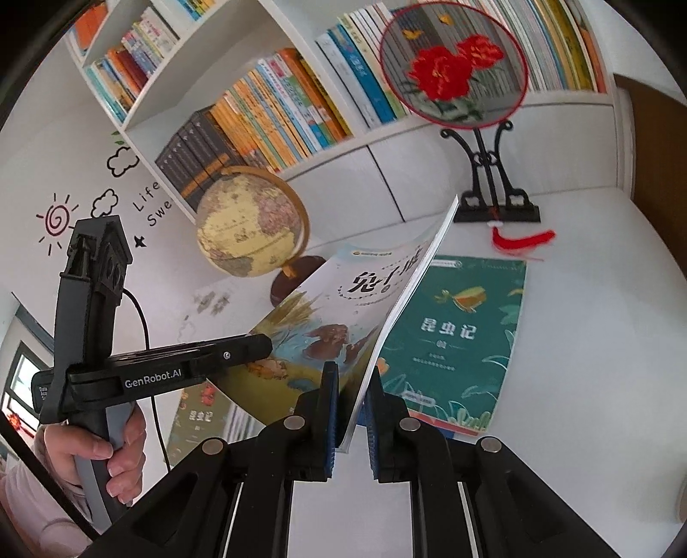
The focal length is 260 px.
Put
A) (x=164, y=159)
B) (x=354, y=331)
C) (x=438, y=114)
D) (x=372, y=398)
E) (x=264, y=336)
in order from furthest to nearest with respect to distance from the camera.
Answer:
(x=164, y=159), (x=438, y=114), (x=264, y=336), (x=354, y=331), (x=372, y=398)

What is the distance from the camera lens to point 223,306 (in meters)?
0.658

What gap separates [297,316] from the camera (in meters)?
0.217

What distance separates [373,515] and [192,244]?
1.997m

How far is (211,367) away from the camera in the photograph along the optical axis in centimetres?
14.2

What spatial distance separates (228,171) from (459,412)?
1.492 ft

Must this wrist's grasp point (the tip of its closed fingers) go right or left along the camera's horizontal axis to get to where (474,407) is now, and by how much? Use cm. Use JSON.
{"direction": "right", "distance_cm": 12.1}

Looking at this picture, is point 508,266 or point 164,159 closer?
point 508,266

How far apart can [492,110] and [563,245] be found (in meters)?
0.214

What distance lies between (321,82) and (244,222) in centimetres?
25.8

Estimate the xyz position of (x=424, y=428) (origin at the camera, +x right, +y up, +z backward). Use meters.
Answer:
(0.025, -0.039, -0.075)

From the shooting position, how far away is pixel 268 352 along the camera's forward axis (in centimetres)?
19.4

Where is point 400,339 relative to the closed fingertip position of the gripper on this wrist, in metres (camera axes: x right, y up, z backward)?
(0.063, -0.006, -0.185)

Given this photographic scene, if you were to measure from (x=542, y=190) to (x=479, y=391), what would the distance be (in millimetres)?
393

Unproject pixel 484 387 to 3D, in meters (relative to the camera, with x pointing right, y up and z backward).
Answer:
(0.134, -0.082, -0.226)

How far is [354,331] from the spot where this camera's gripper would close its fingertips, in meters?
0.046

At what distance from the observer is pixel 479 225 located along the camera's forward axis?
39.3 centimetres

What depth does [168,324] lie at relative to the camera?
1.463 metres

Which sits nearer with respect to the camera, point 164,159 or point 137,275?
point 164,159

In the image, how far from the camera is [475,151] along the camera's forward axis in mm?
318

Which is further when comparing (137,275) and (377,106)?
(137,275)

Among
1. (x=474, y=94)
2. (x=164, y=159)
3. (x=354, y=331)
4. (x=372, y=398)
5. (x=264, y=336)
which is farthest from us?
(x=164, y=159)

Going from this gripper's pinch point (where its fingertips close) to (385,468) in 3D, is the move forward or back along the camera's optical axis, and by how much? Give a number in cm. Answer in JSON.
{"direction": "back", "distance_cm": 6.4}

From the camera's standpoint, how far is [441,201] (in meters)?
0.447

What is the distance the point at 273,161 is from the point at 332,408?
55.2cm

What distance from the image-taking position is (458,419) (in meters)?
0.220

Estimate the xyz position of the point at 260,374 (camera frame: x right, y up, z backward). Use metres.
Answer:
(-0.064, -0.052, -0.183)
